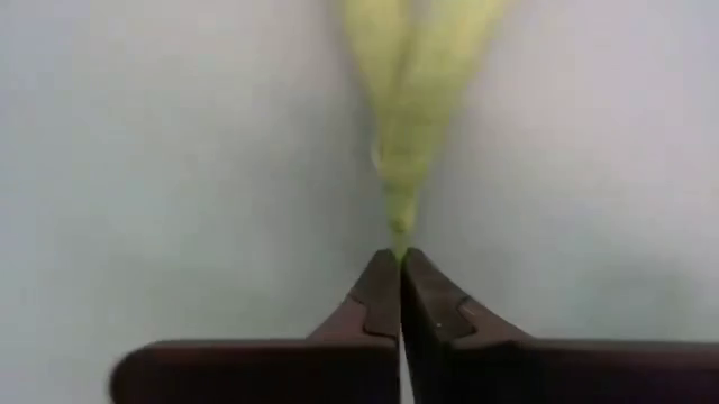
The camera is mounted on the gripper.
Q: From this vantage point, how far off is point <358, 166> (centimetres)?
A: 9.6 centimetres
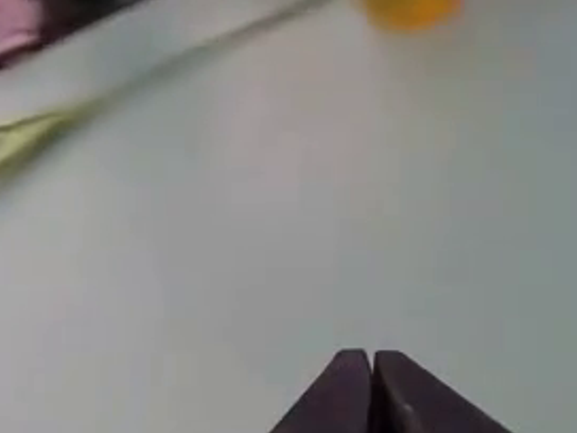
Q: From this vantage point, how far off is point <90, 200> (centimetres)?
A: 41.8 centimetres
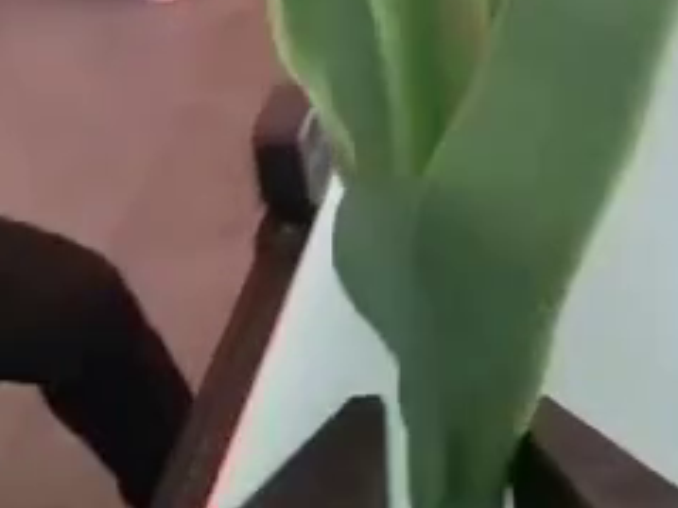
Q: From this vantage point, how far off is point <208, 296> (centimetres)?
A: 161.7 centimetres
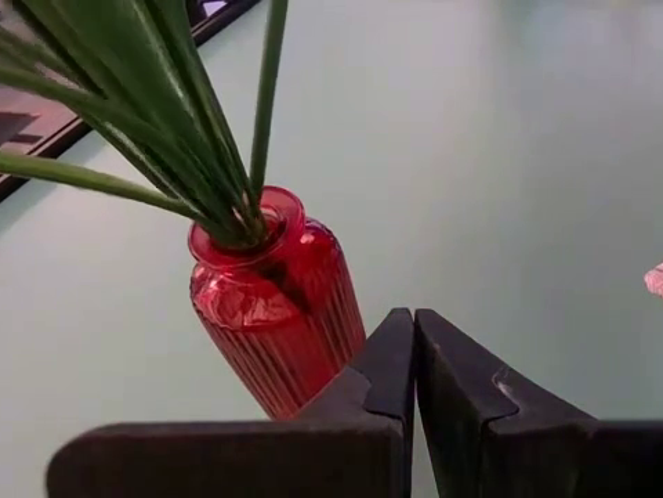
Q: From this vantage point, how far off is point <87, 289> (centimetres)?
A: 32.8 centimetres
